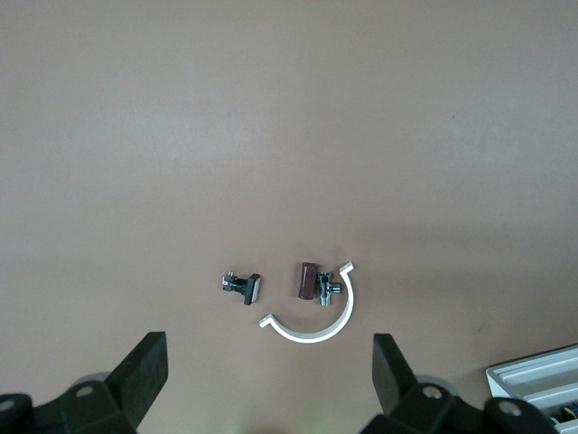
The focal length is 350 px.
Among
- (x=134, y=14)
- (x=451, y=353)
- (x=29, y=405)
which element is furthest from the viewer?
(x=451, y=353)

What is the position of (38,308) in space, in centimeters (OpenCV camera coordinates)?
(-48.0, 16.6, 65.7)

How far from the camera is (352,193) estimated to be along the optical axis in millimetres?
611

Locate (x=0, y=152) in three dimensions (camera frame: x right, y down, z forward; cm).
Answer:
(-51.9, -12.2, 61.9)

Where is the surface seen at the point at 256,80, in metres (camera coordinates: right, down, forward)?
(-0.060, -0.236, 0.589)

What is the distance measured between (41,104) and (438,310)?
31.31 inches

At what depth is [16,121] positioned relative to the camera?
2.003 ft

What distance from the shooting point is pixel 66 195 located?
2.054ft

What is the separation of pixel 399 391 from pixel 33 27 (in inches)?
30.28

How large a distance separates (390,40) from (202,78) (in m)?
0.320

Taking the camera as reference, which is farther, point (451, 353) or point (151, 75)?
point (451, 353)

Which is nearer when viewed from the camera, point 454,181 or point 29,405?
point 29,405

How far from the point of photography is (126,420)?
89 mm

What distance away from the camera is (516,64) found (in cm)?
57.4

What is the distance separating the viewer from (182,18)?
1.899ft

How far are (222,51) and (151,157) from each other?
0.720ft

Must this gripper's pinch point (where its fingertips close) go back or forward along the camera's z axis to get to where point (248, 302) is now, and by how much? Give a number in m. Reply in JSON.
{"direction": "forward", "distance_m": 0.450}

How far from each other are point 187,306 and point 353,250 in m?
0.324

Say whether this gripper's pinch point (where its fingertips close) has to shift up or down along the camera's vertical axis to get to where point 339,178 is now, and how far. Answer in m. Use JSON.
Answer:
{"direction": "up", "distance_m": 0.136}

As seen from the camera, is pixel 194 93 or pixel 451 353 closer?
pixel 194 93

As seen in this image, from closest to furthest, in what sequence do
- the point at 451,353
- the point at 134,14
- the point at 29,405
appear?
1. the point at 29,405
2. the point at 134,14
3. the point at 451,353

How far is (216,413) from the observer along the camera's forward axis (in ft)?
2.222

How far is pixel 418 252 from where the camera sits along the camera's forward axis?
62.2 centimetres

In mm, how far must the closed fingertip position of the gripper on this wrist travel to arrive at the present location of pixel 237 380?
565

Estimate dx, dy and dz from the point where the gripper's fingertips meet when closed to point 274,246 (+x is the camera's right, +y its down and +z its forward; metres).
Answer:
(-0.021, -0.017, 0.464)

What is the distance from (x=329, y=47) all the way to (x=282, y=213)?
28.9 centimetres

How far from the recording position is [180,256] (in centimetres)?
63.6
